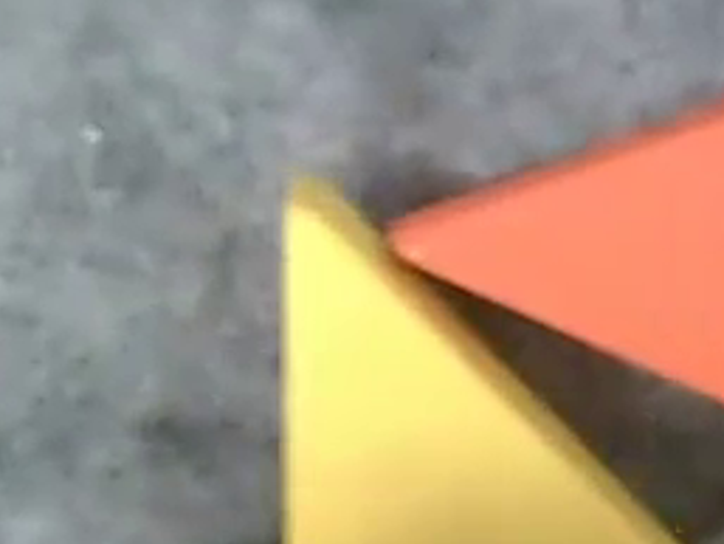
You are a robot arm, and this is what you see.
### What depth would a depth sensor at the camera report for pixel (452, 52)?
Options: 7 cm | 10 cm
10 cm

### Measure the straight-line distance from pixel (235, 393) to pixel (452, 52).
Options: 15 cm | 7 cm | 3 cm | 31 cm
3 cm

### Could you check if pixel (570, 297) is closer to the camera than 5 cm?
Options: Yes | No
No

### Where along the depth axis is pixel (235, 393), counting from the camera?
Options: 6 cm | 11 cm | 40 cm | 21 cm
11 cm

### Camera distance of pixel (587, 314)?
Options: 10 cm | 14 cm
10 cm

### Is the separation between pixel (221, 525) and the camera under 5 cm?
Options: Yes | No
No

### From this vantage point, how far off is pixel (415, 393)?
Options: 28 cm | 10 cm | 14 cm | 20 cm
10 cm

